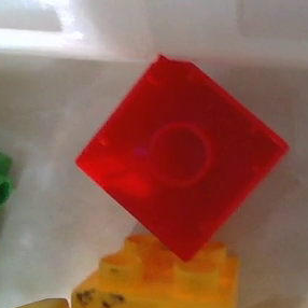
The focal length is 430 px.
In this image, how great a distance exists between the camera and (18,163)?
120 millimetres

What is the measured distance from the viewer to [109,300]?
0.275 ft

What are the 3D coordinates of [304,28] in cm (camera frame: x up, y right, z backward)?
(2.0, 2.4, -6.7)

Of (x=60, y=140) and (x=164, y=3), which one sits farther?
(x=60, y=140)

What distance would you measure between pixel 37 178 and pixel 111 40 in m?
0.06

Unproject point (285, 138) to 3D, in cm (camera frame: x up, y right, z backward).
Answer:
(0.4, 3.3, -10.2)

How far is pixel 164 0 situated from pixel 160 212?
0.138ft

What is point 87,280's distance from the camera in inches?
3.49

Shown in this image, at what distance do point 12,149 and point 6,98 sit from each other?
1.4cm

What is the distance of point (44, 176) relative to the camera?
0.12 m

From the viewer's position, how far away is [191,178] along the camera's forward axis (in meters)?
0.09

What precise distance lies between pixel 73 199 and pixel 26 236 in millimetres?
18

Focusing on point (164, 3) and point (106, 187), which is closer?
point (164, 3)

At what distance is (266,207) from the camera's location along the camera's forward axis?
0.343 ft

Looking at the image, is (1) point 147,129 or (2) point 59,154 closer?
(1) point 147,129

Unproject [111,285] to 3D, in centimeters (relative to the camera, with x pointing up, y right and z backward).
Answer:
(-2.7, -0.8, -8.6)

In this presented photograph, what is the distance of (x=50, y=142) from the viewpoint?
11.7 centimetres

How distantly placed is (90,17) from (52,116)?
49 mm

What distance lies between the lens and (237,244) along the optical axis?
10.7cm

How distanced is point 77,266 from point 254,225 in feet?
0.16

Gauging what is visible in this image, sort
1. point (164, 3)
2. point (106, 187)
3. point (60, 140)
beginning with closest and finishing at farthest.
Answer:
point (164, 3) < point (106, 187) < point (60, 140)

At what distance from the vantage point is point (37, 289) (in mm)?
122

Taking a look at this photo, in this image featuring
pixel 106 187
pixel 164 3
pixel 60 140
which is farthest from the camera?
pixel 60 140
